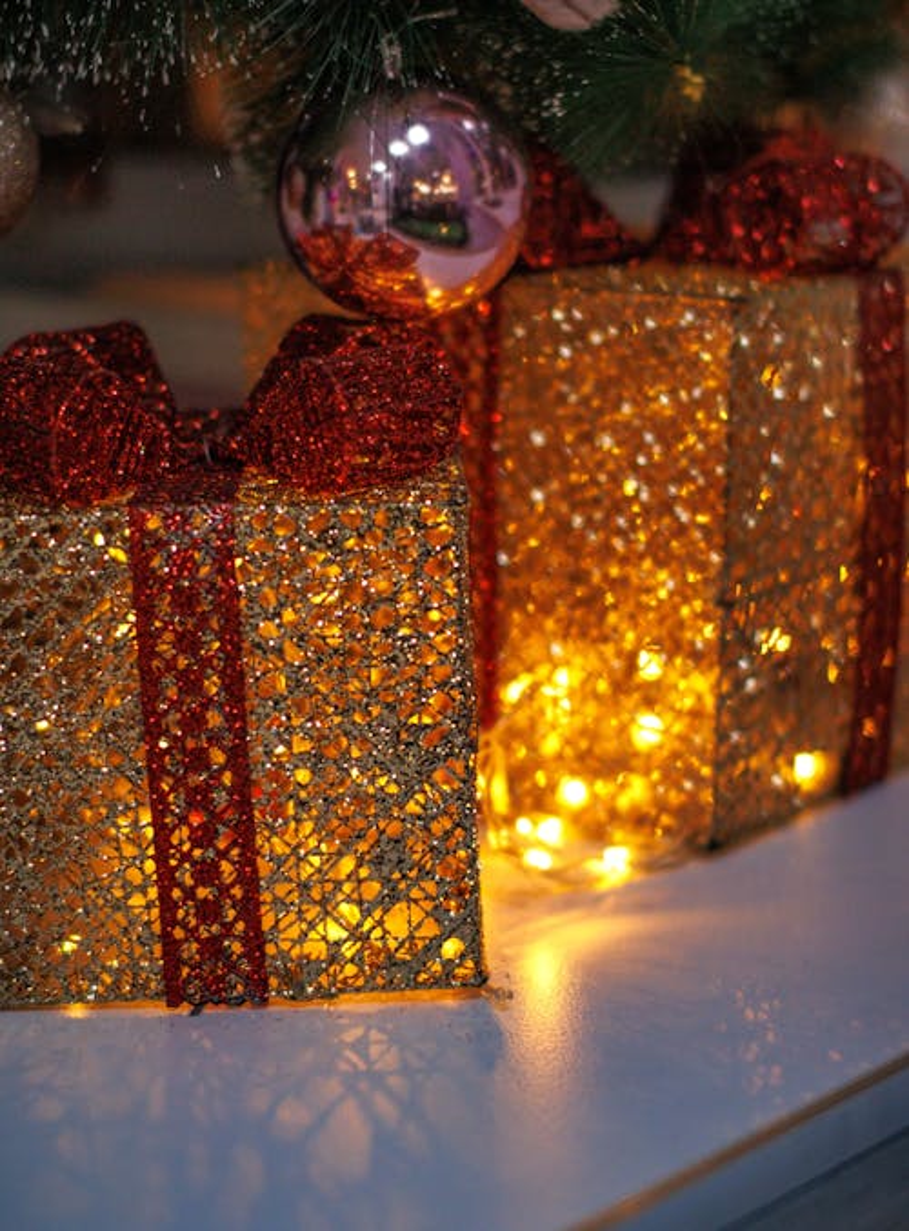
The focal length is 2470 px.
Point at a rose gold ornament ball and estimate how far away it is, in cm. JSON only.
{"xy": [404, 204], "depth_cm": 73.4}
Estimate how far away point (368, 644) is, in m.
0.710
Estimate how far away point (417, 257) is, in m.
0.739
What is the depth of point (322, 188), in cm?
74.1
